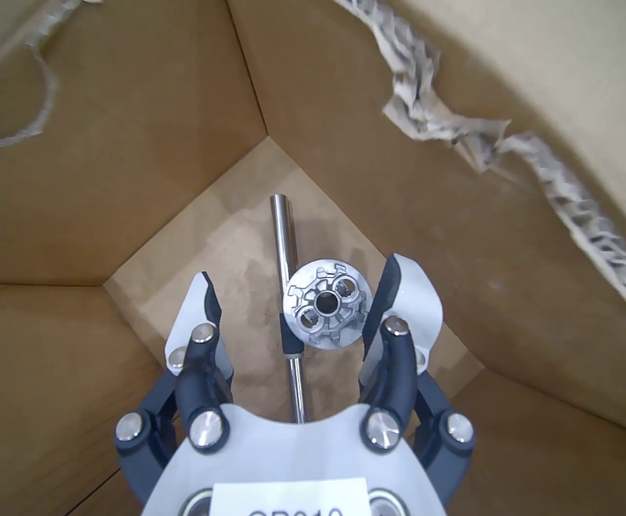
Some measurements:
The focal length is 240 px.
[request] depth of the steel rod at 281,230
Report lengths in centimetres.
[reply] 20.3 cm
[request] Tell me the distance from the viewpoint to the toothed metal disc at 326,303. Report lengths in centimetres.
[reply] 15.3 cm
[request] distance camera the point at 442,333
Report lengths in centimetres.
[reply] 20.3 cm
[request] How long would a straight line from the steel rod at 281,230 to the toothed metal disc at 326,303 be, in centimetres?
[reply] 8.1 cm
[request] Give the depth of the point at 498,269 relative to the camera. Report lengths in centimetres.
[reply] 9.8 cm
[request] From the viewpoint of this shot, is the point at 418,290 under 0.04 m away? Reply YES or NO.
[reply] NO
